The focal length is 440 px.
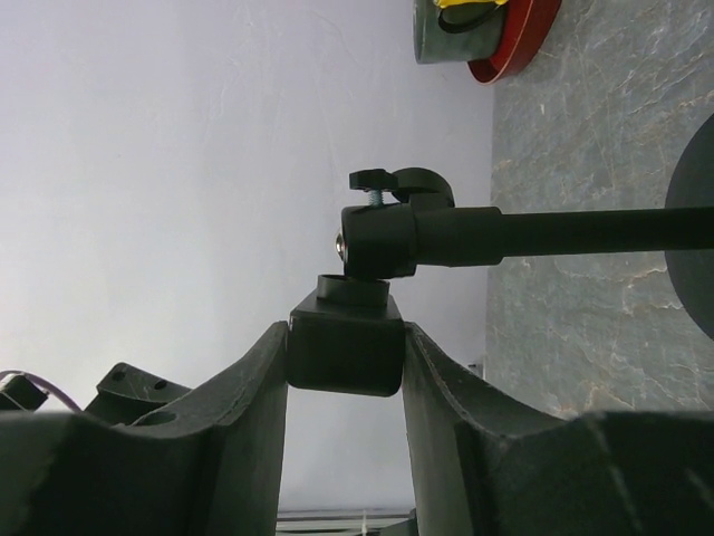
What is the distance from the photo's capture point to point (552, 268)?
0.381m

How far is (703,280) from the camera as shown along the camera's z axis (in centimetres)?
19.0

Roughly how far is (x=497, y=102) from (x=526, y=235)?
427 mm

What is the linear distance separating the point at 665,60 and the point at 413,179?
0.177 m

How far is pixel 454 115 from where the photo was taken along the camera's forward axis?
59.9cm

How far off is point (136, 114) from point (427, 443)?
656mm

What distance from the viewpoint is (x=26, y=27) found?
0.573 m

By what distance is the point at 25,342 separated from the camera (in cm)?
70.5

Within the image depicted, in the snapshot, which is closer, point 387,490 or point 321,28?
point 321,28

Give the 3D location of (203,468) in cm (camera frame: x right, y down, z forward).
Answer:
(-1.9, 2.5, 5.5)

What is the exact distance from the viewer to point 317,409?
28.62 inches

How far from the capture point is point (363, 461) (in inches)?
29.77

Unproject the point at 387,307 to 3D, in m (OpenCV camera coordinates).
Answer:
(0.011, 0.013, 0.147)

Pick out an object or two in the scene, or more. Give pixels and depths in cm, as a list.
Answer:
- block-shaped cradle [346,360]: 13.1 cm
- thumbscrew [374,179]: 15.9 cm
- thin black stem [591,229]: 14.4 cm
- ball joint [385,237]: 14.4 cm

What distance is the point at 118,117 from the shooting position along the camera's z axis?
23.80 inches

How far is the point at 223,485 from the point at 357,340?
7.2cm

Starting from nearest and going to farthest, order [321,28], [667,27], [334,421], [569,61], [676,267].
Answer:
[676,267], [667,27], [569,61], [321,28], [334,421]

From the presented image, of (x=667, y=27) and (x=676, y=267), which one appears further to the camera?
(x=667, y=27)
